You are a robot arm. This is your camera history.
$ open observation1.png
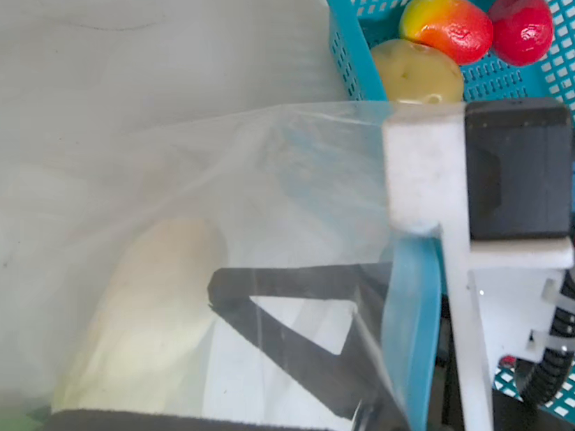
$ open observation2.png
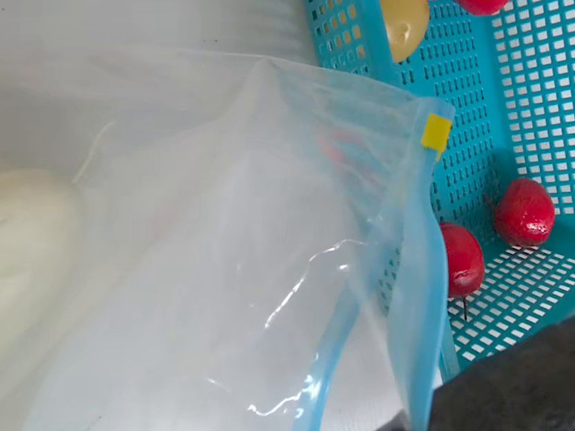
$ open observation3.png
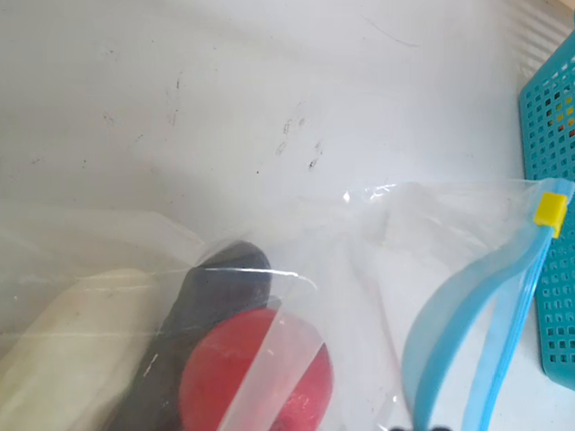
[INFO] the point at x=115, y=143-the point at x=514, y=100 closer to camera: point at x=115, y=143
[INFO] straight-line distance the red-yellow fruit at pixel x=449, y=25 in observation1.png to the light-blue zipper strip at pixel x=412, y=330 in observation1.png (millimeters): 308
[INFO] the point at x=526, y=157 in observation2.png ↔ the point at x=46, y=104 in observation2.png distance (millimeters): 377
